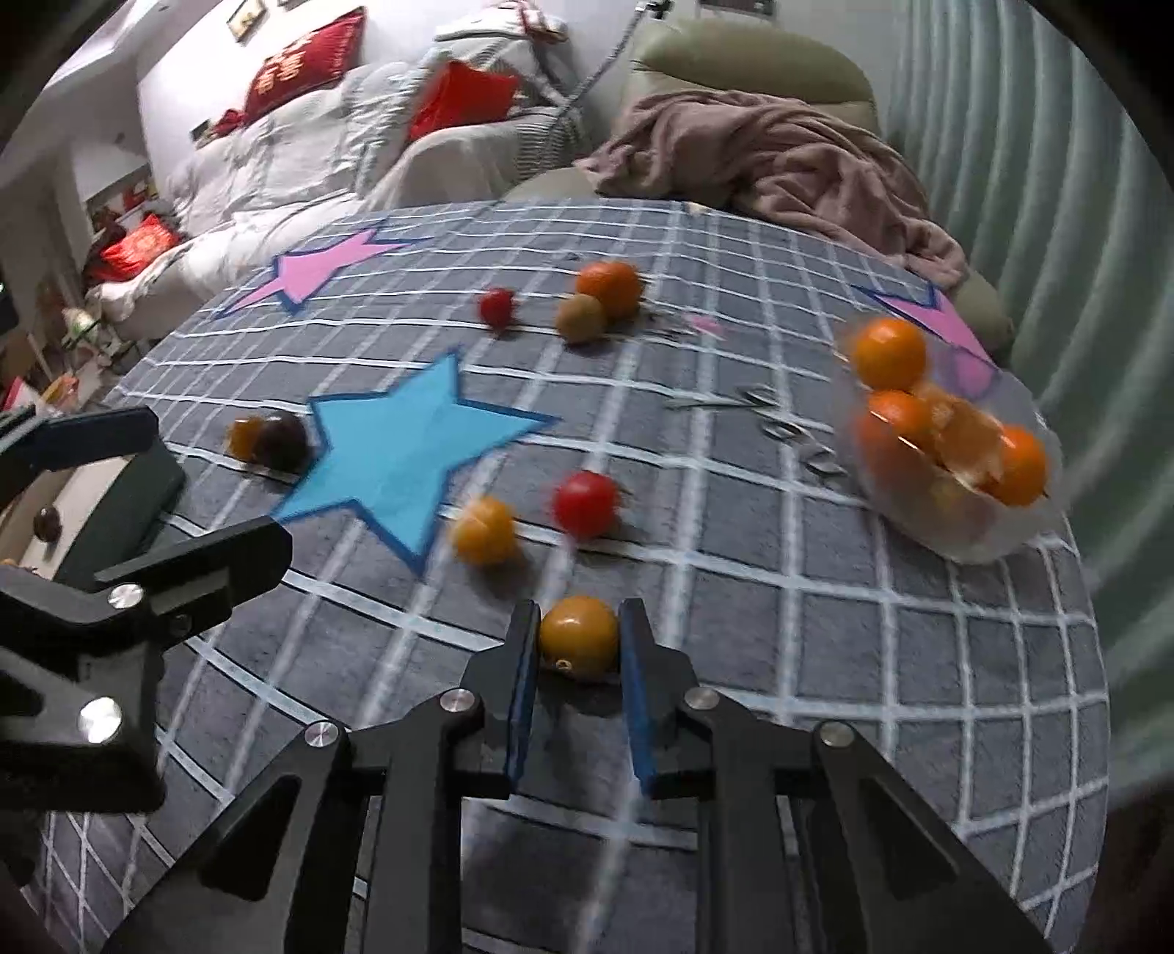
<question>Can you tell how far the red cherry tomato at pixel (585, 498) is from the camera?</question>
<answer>Maybe 142 millimeters.</answer>
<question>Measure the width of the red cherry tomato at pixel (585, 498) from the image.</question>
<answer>My estimate is 21 millimeters.</answer>
